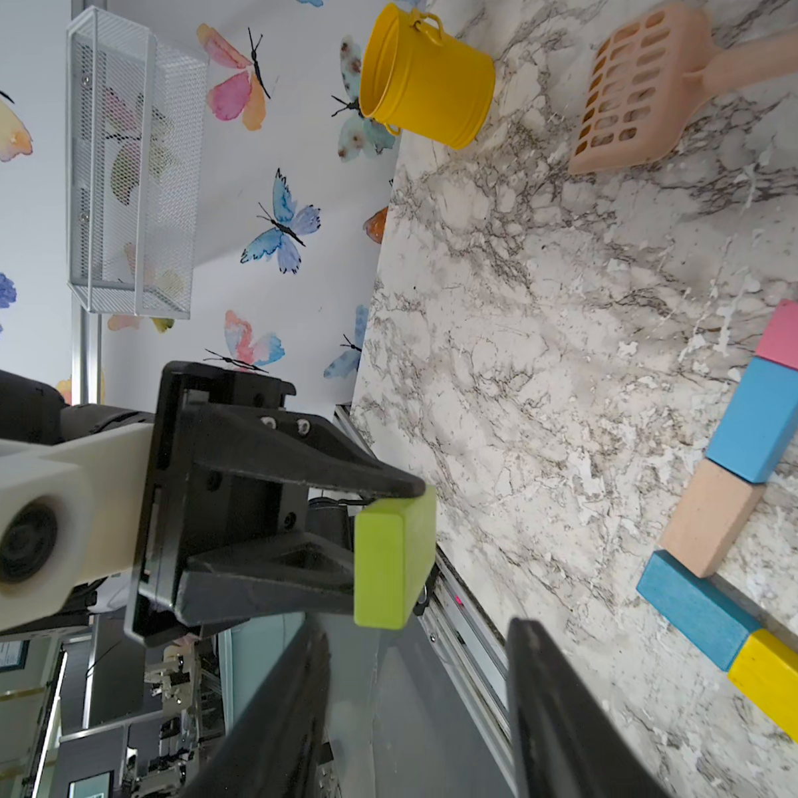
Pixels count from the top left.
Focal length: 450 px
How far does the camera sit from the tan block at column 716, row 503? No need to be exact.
roughly 25 centimeters
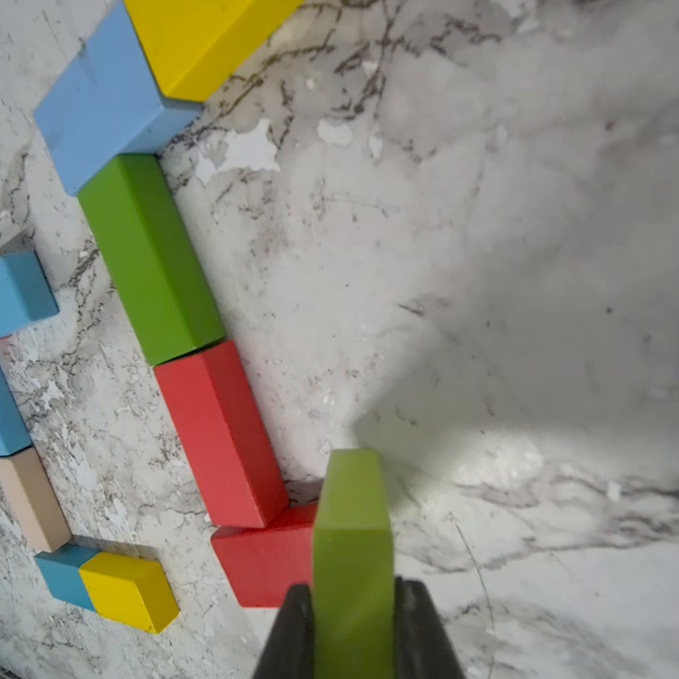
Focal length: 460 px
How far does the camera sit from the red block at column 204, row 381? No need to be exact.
roughly 15 centimeters
